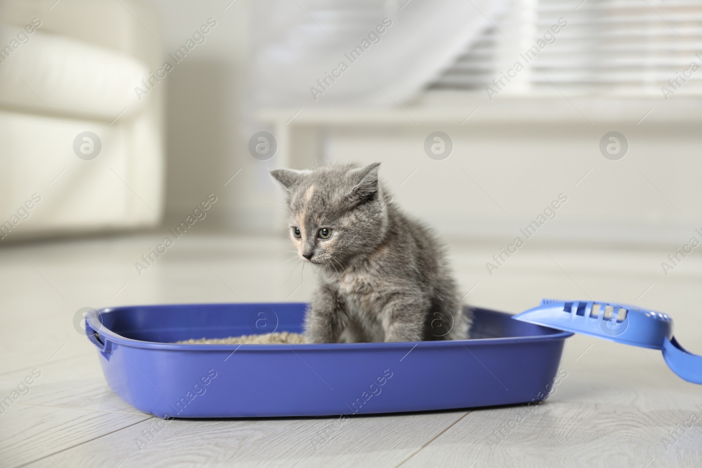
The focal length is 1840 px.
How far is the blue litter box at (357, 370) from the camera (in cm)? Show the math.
Edges: (100, 358), (562, 358)
Real span ≈ 33.3 cm
Span in pixels = 562 - 100 = 462 px
Depth = focal length · real span / span in pixels = 1840 · 33.3 / 462 = 132.6 cm
